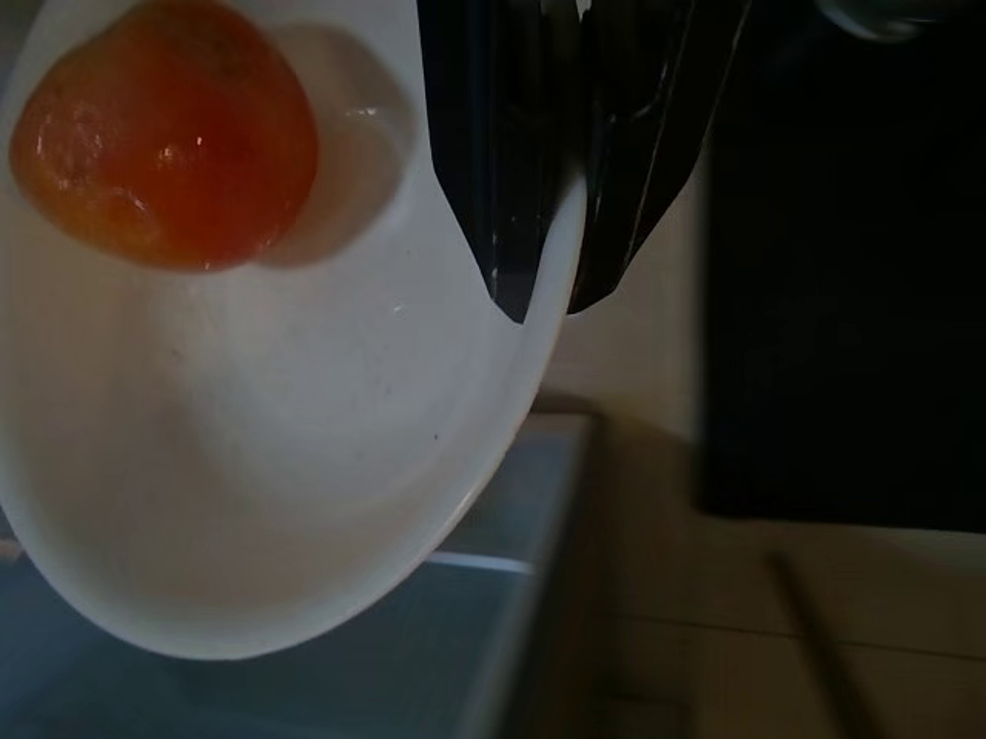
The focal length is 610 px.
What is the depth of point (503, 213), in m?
0.071
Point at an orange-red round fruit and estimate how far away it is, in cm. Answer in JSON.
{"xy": [165, 139], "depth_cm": 10.9}
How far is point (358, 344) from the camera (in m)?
0.139
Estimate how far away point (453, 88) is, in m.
0.064
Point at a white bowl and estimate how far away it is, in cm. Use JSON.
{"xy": [241, 447], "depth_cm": 14.1}
